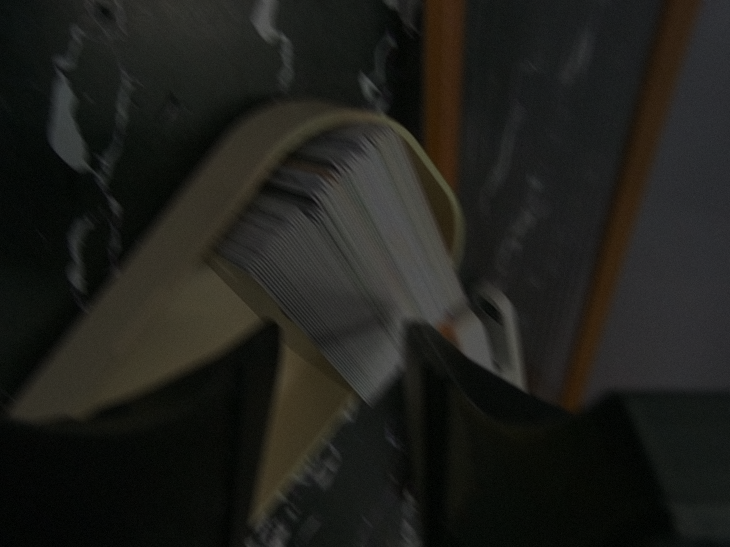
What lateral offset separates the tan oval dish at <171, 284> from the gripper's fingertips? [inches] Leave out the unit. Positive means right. -2
